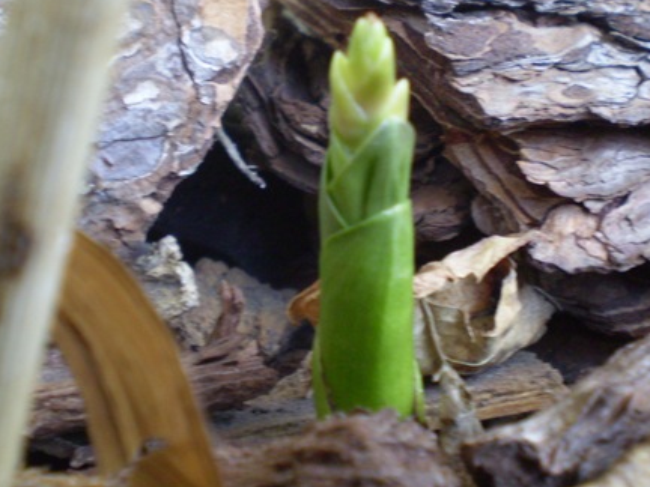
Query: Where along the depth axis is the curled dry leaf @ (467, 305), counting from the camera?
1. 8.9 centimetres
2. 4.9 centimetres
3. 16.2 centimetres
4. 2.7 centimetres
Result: 3
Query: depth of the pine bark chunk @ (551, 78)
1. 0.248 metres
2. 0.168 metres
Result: 2
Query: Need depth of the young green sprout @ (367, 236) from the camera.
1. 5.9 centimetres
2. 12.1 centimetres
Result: 2
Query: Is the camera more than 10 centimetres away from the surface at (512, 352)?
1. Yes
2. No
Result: 1
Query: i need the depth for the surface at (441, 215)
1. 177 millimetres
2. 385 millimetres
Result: 1
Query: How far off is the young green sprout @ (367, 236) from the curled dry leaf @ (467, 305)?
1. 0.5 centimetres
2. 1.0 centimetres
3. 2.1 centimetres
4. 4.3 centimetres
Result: 4
